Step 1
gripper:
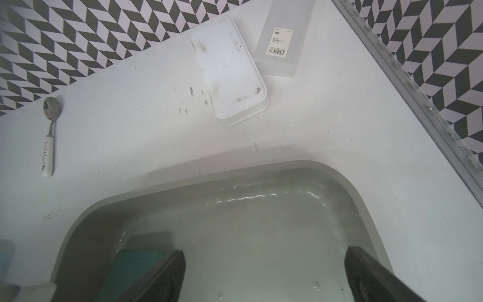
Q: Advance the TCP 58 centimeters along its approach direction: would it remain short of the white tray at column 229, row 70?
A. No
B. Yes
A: A.
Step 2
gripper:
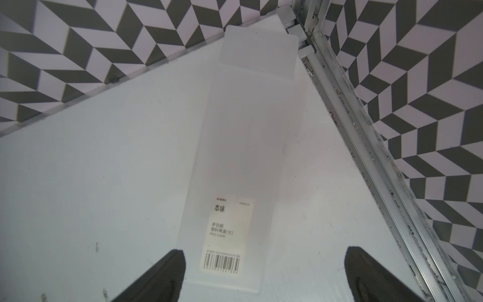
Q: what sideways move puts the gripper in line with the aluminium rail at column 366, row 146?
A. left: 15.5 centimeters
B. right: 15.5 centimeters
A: B.
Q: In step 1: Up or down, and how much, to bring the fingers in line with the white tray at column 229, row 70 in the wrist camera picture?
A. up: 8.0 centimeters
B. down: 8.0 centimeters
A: A.
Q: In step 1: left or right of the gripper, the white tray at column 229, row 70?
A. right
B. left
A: B.
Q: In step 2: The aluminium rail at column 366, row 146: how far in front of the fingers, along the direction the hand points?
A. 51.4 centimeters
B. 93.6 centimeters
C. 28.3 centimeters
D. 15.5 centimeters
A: D.
